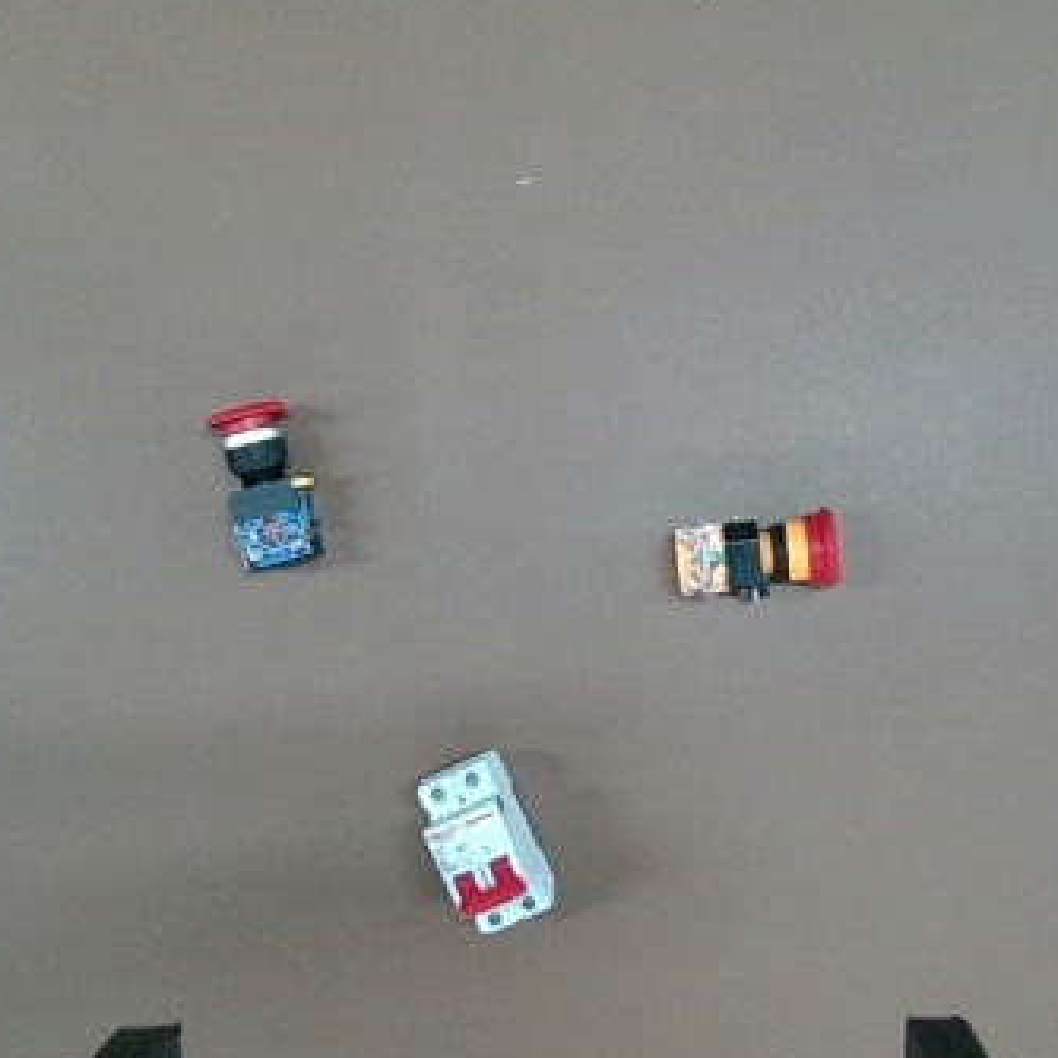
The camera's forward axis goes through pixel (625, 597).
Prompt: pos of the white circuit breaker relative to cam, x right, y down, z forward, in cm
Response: (-5.8, 12.2, 54.8)

